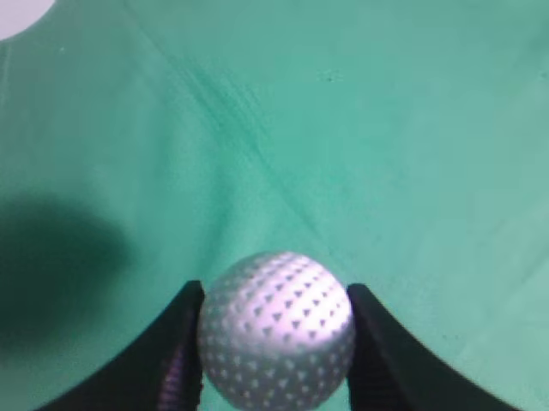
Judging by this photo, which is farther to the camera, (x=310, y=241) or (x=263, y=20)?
(x=263, y=20)

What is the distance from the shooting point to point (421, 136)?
261 mm

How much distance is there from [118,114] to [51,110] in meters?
0.041

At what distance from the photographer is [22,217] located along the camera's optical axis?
24.7 centimetres

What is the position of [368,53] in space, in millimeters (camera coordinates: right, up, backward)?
(59, 88, -271)

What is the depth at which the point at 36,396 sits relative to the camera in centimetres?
22.9

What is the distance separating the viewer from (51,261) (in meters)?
0.242

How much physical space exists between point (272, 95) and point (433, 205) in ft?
0.391

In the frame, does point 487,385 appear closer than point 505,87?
Yes

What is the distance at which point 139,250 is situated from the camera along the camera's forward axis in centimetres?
24.4

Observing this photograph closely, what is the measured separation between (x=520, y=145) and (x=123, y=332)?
0.848 feet

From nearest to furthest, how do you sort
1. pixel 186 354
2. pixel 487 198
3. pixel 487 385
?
pixel 186 354 < pixel 487 385 < pixel 487 198

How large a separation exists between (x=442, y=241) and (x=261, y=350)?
0.186 metres

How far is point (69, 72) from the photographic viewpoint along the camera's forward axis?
0.871ft

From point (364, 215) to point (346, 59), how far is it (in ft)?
0.332

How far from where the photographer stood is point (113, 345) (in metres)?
0.234

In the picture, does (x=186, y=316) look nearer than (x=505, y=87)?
Yes

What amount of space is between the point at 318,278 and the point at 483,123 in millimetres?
207

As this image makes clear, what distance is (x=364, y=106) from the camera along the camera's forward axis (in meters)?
0.264

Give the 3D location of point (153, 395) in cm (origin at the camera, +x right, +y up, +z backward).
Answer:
(-1.9, -3.2, -6.7)

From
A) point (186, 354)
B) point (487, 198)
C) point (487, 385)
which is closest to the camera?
point (186, 354)

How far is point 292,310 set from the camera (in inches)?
3.76

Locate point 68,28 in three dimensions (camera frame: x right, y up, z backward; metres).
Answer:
(-0.133, 0.103, -0.271)
